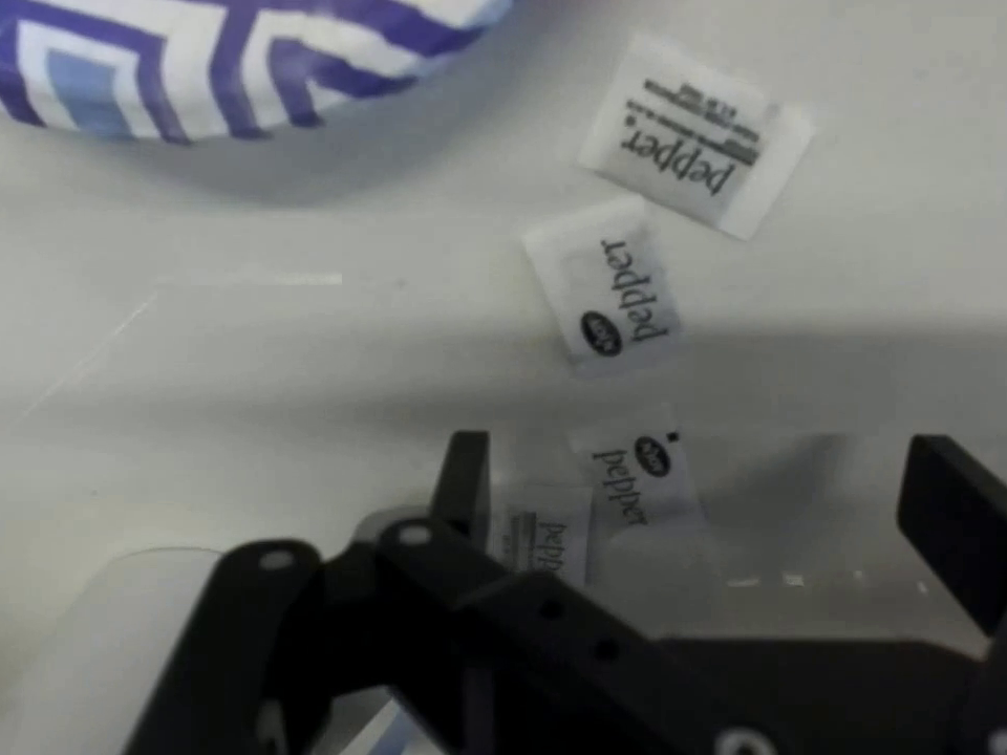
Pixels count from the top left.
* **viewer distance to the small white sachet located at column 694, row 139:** 15 cm.
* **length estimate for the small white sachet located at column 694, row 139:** 4 cm.
